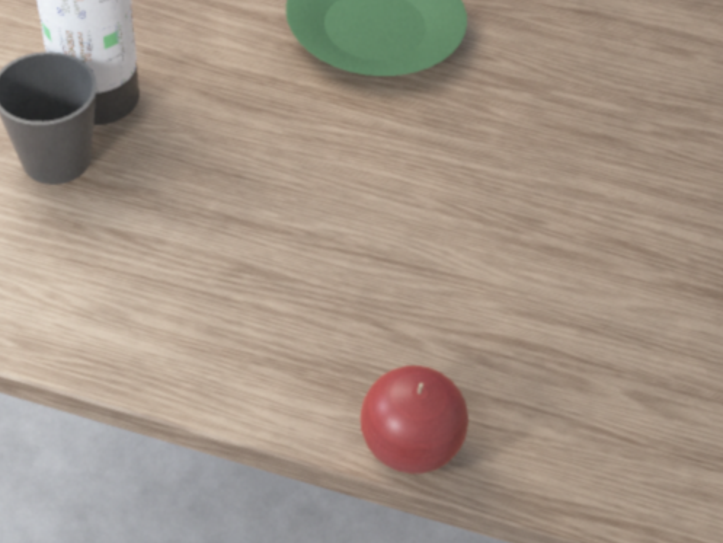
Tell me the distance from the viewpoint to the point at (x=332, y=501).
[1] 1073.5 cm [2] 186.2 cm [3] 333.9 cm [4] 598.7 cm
2
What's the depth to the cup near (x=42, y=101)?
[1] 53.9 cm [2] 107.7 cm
2
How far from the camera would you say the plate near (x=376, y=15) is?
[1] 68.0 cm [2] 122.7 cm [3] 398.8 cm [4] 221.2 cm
2
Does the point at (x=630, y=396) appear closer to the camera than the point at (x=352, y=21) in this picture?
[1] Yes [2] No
1
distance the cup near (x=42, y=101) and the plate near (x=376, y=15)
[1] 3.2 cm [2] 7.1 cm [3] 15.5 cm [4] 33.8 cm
4
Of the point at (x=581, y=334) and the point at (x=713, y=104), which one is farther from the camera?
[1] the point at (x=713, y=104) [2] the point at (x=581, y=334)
1
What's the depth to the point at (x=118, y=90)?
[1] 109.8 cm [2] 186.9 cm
1
